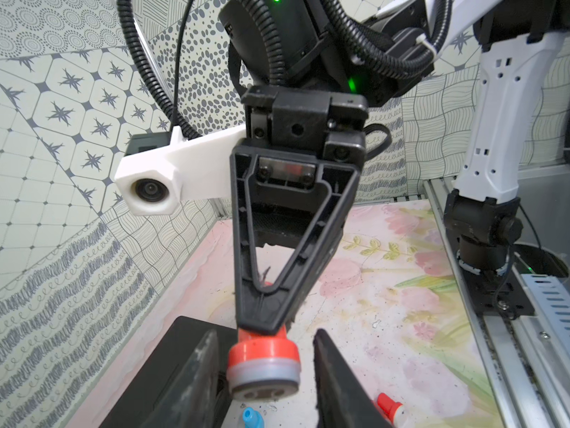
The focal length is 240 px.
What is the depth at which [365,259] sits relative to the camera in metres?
0.563

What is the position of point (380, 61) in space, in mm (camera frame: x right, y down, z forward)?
(64, -97, 167)

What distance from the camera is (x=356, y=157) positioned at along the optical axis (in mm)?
116

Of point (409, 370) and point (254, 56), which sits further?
point (409, 370)

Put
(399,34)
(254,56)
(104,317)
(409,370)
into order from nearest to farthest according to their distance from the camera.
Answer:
(254,56) → (399,34) → (409,370) → (104,317)

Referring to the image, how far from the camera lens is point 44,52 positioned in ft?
1.614

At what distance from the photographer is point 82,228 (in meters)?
0.535

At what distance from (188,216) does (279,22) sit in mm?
798

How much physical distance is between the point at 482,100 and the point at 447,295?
29.6 cm

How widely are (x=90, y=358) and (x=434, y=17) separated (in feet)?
2.629

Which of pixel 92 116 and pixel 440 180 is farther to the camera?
pixel 440 180

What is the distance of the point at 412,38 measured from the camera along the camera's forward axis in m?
0.184

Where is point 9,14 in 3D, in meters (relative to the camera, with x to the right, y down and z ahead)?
(-0.573, -0.388, 0.441)

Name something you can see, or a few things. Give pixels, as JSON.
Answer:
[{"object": "pale ring", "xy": [262, 373]}]

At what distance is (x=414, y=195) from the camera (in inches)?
29.09

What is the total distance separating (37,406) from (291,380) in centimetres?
67.6

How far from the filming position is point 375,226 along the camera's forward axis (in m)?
0.643

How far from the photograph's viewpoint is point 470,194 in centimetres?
38.0
